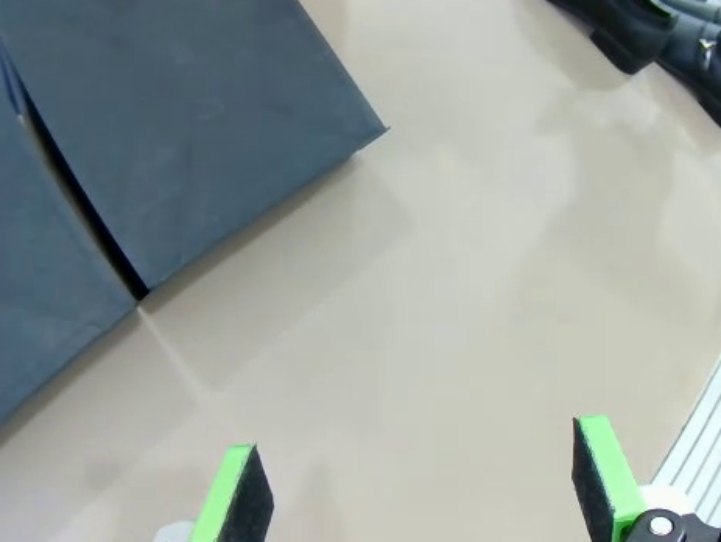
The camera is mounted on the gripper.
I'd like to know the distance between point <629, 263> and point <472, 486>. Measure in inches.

about 11.1 inches

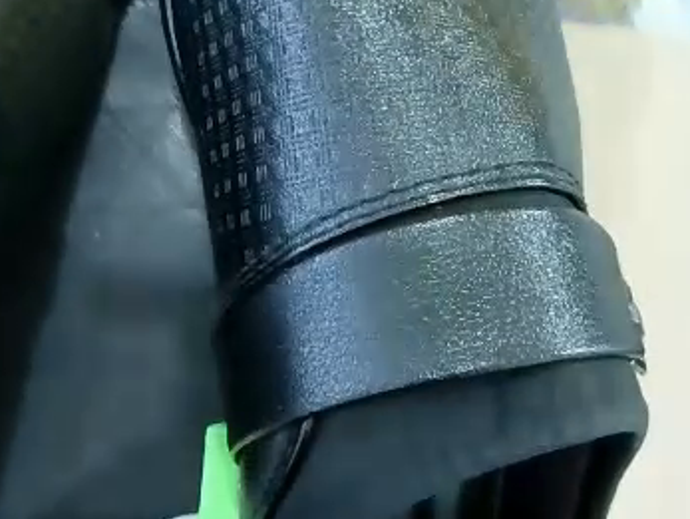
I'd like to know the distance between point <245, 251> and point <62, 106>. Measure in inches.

about 3.8 inches

